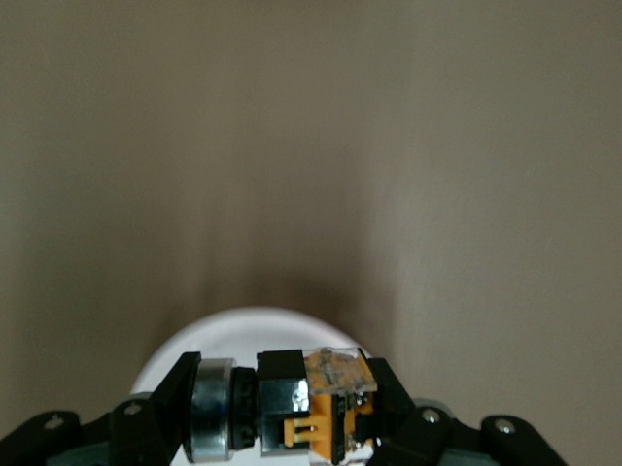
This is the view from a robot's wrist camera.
> Find the orange switch. Give the pixel, then the depth in mm. If it isn't there, say 'N/A'.
(x=314, y=403), 125 millimeters
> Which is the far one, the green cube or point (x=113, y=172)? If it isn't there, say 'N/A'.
N/A
> Is point (x=568, y=177) nearer than 300 millimeters to the camera or not?
Yep.
> Between point (x=67, y=242) and point (x=563, y=375), how far is it in mm?
346
